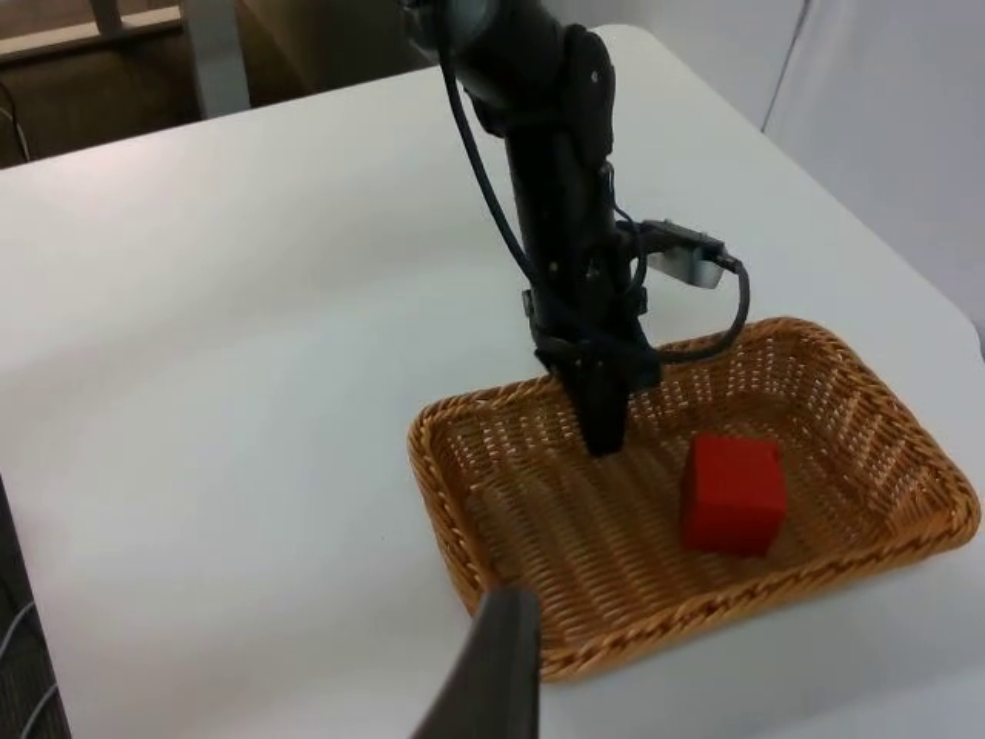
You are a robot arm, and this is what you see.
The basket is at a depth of 59 cm.
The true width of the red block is 6 cm.
